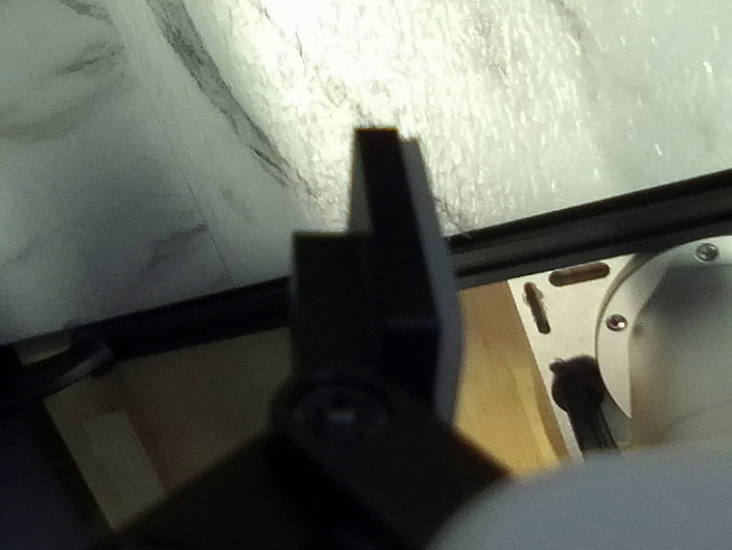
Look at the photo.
The point at (372, 374) and the point at (516, 127) differ in depth, and the closer of them is the point at (372, 374).
Between the point at (237, 227) and the point at (24, 484), the one closer to the camera is the point at (237, 227).
Seen from the camera, the point at (475, 513) lies at a depth of 8.3 cm.
By my estimate, the point at (522, 446) is 66.2 cm from the camera.
